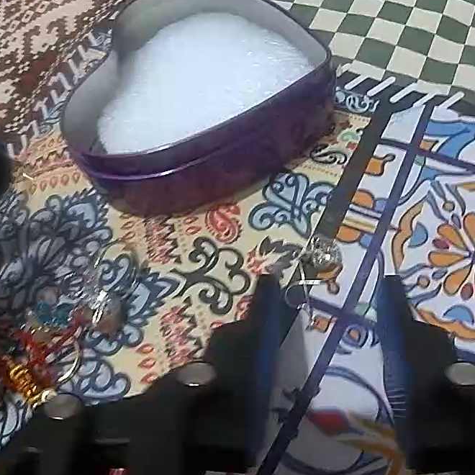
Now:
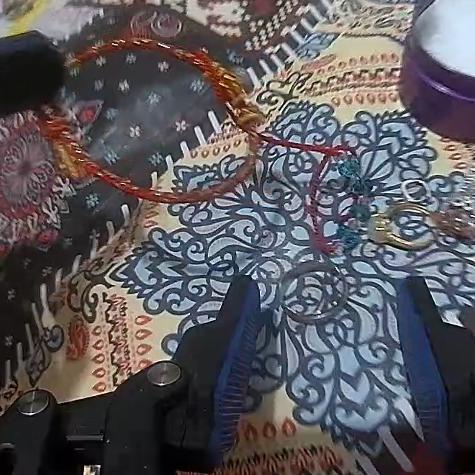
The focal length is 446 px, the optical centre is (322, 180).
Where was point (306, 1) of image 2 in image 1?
[58, 68]
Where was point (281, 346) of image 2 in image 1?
out of view
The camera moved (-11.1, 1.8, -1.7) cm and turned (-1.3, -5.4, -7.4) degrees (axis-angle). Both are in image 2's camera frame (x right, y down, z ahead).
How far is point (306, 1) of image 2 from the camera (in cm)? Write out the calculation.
Match in image 1: (58, 68)
Lens distortion: too large to triangulate
Estimated depth: about 24.4 cm
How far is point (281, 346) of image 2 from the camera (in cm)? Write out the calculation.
Match in image 1: out of view, so can't triangulate
Estimated depth: about 12.6 cm
